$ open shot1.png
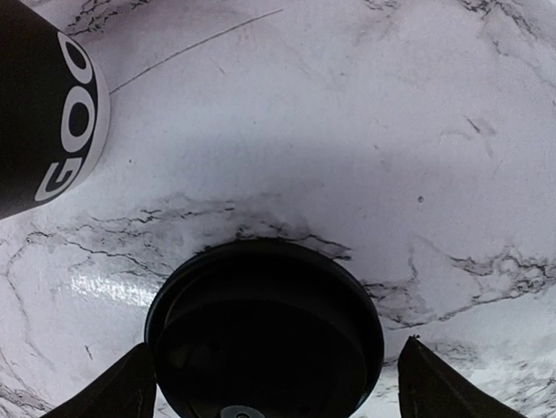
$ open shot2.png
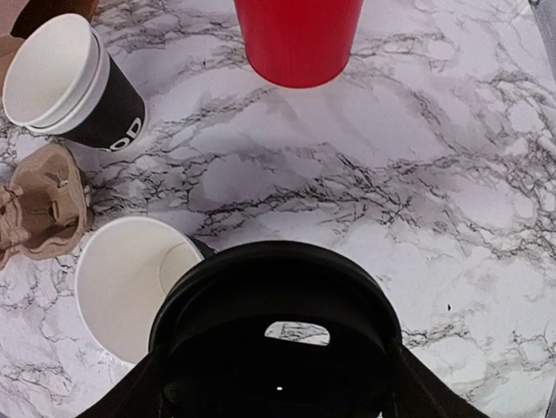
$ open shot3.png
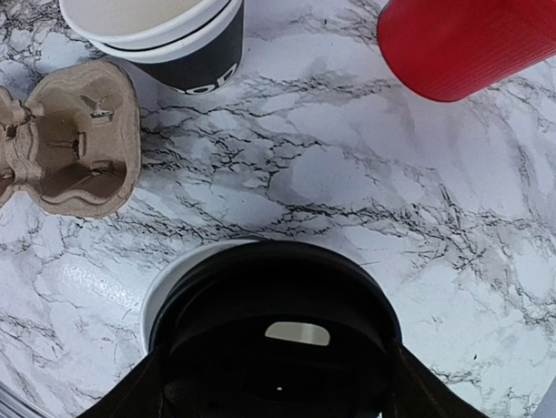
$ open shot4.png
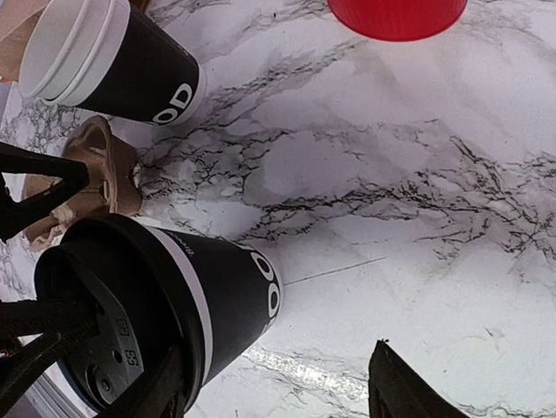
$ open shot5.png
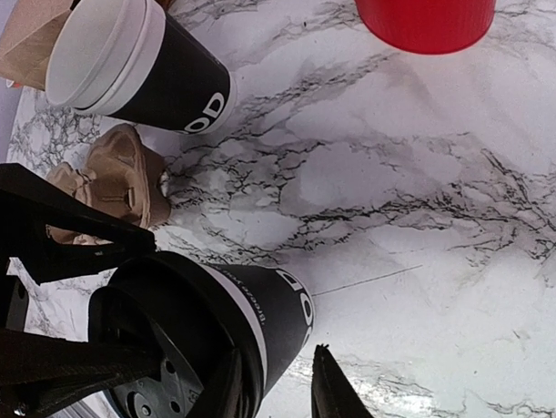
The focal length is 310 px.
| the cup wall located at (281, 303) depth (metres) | 0.143 |
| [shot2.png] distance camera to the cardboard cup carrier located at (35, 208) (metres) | 0.256 |
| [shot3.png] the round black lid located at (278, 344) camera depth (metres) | 0.077 |
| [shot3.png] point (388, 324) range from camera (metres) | 0.090 |
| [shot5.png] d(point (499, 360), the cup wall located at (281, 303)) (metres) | 0.143 |
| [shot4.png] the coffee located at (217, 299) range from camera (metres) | 0.114 |
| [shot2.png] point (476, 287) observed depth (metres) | 0.253 |
